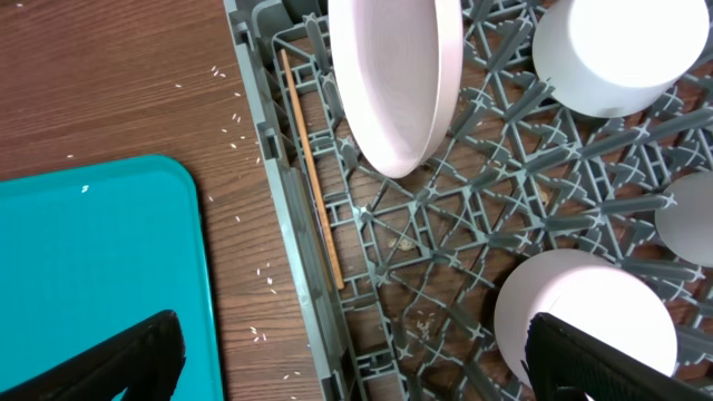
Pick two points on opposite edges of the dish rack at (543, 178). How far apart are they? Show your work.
Physical size ≈ 28.1 cm
Edge pixels: (274, 199), (673, 199)
Apparent size = 673 − 274 = 399 px
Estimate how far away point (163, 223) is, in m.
0.371
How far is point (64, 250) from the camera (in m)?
0.377
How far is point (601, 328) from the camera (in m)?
0.243
